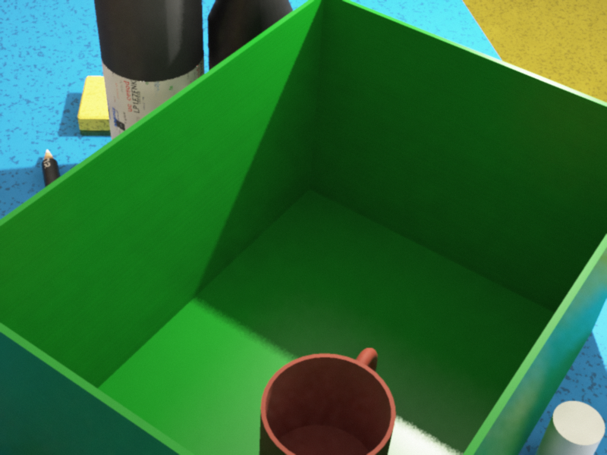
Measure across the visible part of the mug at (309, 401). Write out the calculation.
Physical size ≈ 8.9 cm
Edges: (261, 401), (393, 401)
Size in the image = 393 - 261 = 132 px
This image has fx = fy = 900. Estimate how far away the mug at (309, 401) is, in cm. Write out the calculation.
Depth = focal length * physical size / size in the image = 900 * 8.9 / 132 = 60.7 cm
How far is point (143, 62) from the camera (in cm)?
73.0
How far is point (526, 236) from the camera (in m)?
0.756
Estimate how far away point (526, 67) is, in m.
2.723
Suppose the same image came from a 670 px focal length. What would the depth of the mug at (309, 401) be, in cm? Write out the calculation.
Depth = focal length * physical size / size in the image = 670 * 8.9 / 132 = 45.2 cm
